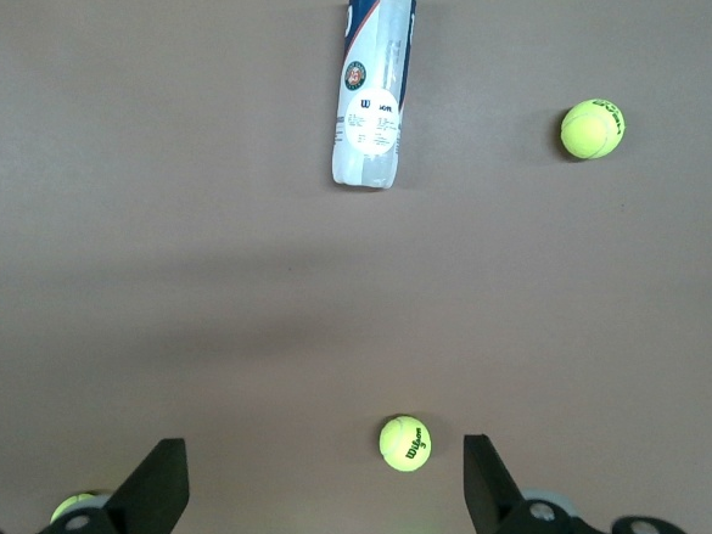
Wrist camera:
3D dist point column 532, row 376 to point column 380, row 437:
221 mm
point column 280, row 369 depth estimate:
630 mm
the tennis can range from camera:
501 mm
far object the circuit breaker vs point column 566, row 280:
circuit breaker not found
